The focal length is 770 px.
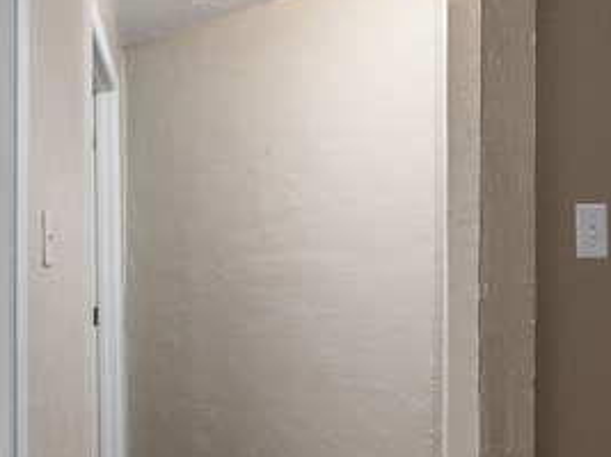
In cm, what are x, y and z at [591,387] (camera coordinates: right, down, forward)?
(58, 33, 153)

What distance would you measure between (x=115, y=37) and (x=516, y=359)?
272 centimetres

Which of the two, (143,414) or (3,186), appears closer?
(3,186)

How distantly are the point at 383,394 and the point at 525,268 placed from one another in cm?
158

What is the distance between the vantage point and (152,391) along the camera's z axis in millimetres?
3611

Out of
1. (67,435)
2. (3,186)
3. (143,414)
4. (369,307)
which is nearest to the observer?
(3,186)

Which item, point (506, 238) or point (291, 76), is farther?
point (291, 76)

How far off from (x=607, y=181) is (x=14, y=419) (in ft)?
4.11

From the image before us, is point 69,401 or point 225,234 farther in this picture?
point 225,234

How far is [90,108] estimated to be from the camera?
8.53 ft

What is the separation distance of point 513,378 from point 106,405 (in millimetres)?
2456

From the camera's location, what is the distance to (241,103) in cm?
347

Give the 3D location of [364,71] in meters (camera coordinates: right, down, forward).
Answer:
(0.23, -0.61, 3.12)

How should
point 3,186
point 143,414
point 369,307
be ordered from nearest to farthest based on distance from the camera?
point 3,186, point 369,307, point 143,414

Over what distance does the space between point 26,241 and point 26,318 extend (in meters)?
0.15

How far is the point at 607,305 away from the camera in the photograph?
1.56m

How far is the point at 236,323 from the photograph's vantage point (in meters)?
3.39

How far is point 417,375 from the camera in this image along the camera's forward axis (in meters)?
2.85

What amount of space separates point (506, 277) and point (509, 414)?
0.87 feet

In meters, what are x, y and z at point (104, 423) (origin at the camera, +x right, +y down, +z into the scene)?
(-0.93, 0.90, 3.44)

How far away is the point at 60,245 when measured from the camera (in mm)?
1931

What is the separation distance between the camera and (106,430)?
3425 mm

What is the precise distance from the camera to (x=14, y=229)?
1425mm
